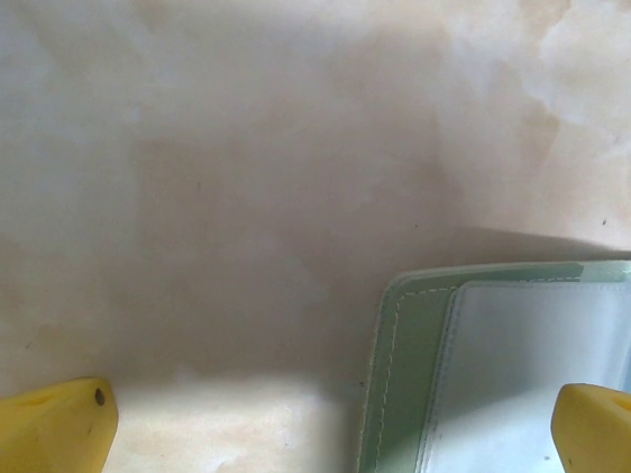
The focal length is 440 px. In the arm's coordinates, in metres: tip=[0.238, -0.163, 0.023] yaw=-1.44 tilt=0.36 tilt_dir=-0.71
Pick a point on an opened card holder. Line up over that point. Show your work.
Opened card holder: pixel (518, 385)
Going straight down, the gripper lands at: (320, 375)
Offset right in the image: about 0.051 m
Offset up in the image: about -0.008 m
Image right, in the arm's axes = (cos(yaw), sin(yaw)) = (cos(-1.44), sin(-1.44)) = (0.130, -0.991)
Image up, in the arm's axes = (-sin(yaw), cos(yaw)) = (0.991, 0.130)
Move = offset right * image right + offset up * image up = 0.051 * (0.130, -0.991) + (-0.008) * (0.991, 0.130) = (-0.001, -0.052) m
Goal = tip + move = (0.238, -0.163) + (-0.001, -0.052) = (0.237, -0.215) m
Length of the move = sqrt((-0.001)^2 + (-0.052)^2) = 0.052 m
Lined up before the move (within 0.02 m)? 0.052 >= 0.02, so no
